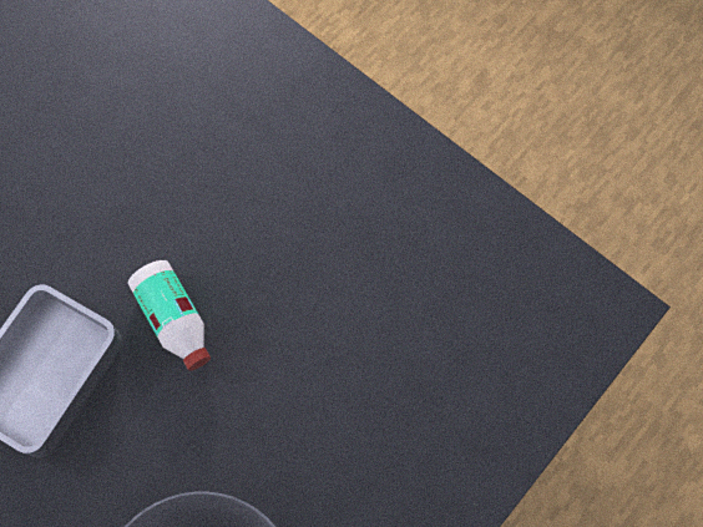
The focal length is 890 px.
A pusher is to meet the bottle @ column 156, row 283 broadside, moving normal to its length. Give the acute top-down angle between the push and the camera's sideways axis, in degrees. 36
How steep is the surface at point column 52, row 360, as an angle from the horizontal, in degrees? 0
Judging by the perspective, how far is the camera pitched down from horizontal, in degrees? 71
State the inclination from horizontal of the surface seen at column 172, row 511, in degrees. 81
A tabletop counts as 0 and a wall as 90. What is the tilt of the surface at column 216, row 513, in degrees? 77
